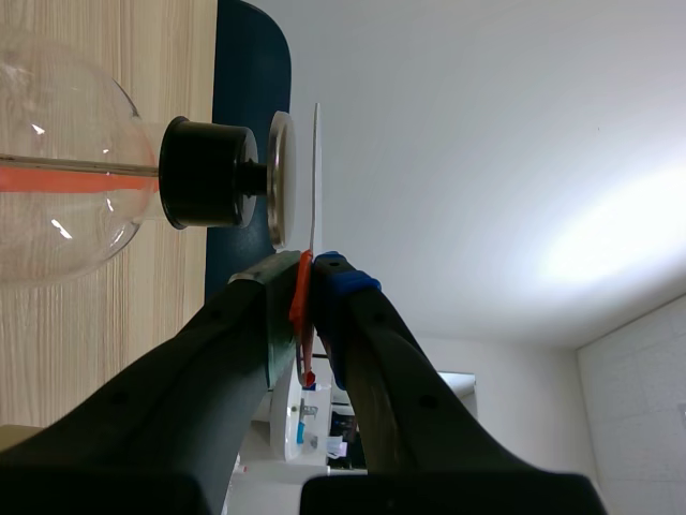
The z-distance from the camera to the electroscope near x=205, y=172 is 0.13 m.
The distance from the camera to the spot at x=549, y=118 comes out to 1.13 m.
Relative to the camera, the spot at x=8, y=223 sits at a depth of 0.13 m.
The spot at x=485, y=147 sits 1.24 m from the camera.
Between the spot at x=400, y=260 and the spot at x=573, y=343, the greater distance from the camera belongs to the spot at x=573, y=343.
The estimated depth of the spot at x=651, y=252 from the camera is 1.62 m.
